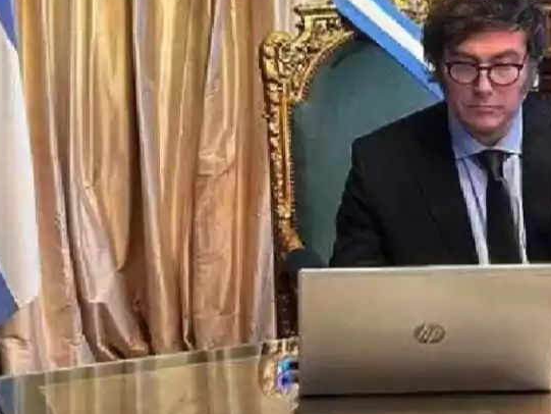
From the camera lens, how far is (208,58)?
3.89 meters

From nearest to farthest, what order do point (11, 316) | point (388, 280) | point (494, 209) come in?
point (388, 280)
point (494, 209)
point (11, 316)

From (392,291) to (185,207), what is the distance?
7.45ft

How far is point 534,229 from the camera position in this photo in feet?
8.36

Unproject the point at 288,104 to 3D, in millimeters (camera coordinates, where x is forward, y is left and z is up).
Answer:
(2803, -24, 181)

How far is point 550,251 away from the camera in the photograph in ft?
8.40

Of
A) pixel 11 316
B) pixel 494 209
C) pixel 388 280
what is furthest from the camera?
pixel 11 316

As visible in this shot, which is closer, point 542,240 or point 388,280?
point 388,280

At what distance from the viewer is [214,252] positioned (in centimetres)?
396

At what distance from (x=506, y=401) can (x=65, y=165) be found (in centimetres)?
219

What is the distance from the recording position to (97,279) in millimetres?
3903

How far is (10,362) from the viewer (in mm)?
3814

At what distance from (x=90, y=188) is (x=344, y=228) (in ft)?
4.76

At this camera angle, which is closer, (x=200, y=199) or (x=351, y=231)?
(x=351, y=231)

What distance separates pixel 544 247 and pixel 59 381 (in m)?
0.93

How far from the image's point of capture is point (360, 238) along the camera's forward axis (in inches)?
98.5

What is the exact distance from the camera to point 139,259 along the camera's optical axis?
3980 millimetres

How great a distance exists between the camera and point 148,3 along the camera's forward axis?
3847mm

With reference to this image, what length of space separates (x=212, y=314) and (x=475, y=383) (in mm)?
2178

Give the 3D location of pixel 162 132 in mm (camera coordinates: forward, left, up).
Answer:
(3908, 276, 183)

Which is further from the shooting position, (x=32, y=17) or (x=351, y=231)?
(x=32, y=17)

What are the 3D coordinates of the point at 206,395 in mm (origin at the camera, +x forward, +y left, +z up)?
(1915, 83, -226)

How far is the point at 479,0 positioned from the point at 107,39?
1.63m
